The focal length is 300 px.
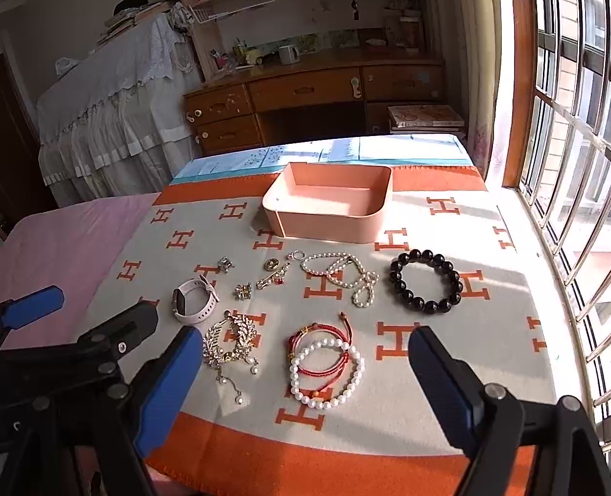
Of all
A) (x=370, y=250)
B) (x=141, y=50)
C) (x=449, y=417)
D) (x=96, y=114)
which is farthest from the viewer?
(x=96, y=114)

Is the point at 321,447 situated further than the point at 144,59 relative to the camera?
No

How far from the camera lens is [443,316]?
0.292m

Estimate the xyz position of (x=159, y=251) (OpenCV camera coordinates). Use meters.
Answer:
(-0.252, 0.006, 0.476)

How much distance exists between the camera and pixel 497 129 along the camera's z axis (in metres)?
0.642

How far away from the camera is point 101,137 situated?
4.409 ft

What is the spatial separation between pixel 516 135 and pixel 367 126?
0.625 m

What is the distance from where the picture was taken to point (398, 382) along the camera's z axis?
254mm

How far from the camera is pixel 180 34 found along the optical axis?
3.866 feet

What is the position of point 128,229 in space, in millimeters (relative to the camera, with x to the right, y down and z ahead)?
(-538, -57, 797)

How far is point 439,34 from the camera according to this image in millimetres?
925

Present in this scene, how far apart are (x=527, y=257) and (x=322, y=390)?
0.782 meters

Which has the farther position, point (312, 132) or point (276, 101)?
point (312, 132)

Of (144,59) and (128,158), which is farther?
(128,158)

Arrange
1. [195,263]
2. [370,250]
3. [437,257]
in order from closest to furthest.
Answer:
1. [437,257]
2. [370,250]
3. [195,263]

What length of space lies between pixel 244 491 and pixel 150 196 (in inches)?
36.95

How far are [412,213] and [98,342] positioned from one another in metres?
0.408

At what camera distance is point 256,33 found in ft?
4.536

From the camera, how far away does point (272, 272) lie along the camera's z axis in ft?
1.279

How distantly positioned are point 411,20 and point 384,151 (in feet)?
3.100

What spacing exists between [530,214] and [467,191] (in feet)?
2.101

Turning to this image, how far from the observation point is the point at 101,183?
154.3 centimetres

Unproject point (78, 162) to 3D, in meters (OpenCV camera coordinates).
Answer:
(-1.456, -0.547, 1.458)
